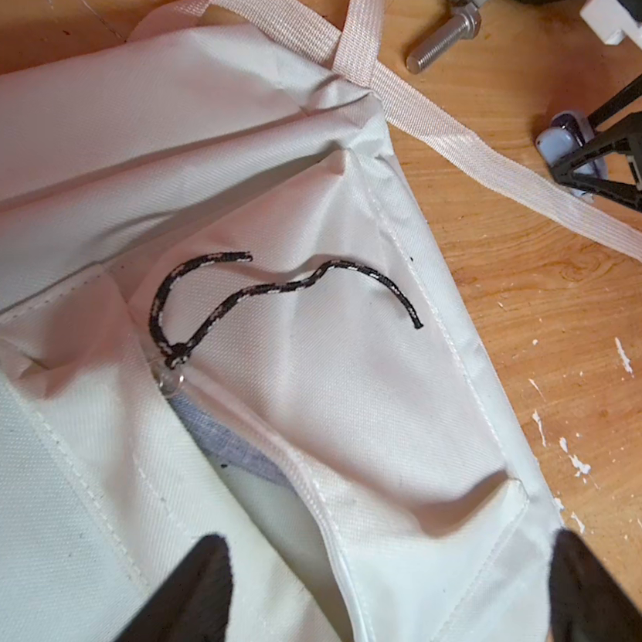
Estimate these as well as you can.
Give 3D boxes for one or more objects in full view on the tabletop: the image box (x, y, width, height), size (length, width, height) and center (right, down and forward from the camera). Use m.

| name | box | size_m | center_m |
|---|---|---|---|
| metal bolt | [406, 4, 75, 70] | [0.062, 0.020, 0.019] | [0.078, -0.177, 0.326] |

